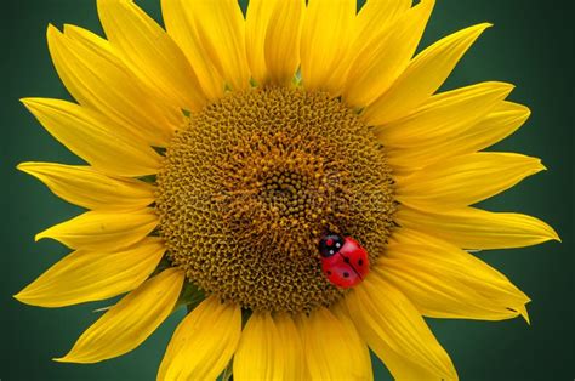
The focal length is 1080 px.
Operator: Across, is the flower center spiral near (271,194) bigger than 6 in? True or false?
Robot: False.
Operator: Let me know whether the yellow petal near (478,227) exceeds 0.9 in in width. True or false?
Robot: False.
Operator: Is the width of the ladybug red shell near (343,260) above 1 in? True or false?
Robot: False.
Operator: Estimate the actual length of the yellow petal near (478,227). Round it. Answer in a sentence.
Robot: The overall length of the yellow petal near (478,227) works out to 2 in.
